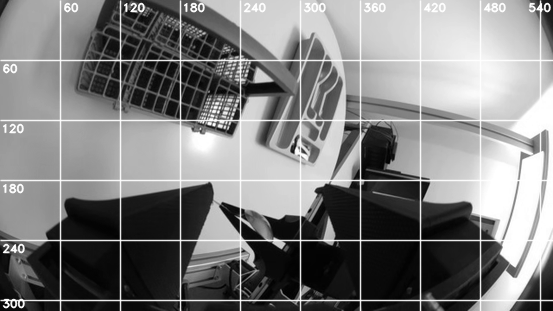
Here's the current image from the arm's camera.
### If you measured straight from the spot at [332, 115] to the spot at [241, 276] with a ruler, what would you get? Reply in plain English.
The spot at [332, 115] and the spot at [241, 276] are 60.3 cm apart.

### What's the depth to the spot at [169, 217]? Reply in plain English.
From the lens, the spot at [169, 217] is about 6.7 cm away.

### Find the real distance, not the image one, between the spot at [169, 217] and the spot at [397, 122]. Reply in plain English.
The straight-line distance between the spot at [169, 217] and the spot at [397, 122] is 184.8 cm.

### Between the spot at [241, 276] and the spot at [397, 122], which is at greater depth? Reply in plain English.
When the spot at [241, 276] and the spot at [397, 122] are compared by camera distance, the farther is the spot at [397, 122].

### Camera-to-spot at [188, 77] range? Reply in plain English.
The z-distance from the camera to the spot at [188, 77] is 20.2 cm.

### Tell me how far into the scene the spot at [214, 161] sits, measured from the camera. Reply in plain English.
The spot at [214, 161] has a depth from the camera of 39.9 cm.

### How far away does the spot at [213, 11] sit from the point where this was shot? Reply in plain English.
In camera coordinates, the spot at [213, 11] has a depth of 11.0 cm.

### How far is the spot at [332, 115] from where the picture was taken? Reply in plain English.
Looking through the camera, the spot at [332, 115] is about 69.4 cm away.

